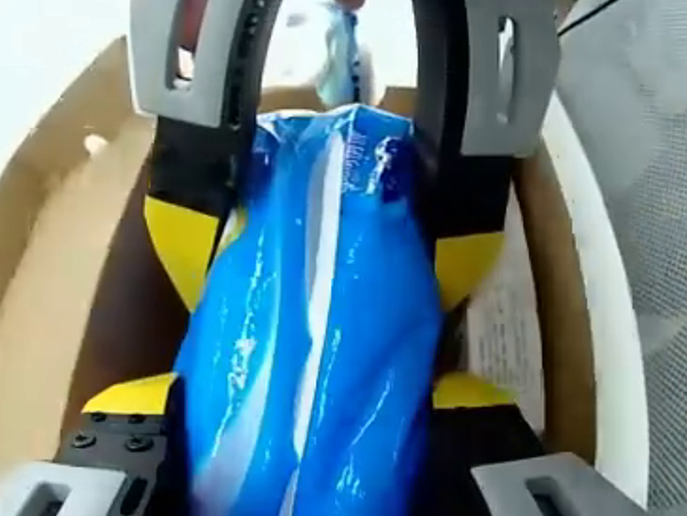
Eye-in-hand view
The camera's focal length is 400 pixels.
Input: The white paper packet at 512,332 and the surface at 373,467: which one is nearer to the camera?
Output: surface at 373,467
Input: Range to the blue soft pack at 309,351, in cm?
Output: 8.6
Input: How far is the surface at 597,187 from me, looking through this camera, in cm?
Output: 23.2
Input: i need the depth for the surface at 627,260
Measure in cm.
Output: 20.7
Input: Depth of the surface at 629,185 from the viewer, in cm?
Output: 21.2
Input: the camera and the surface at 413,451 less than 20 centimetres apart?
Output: Yes
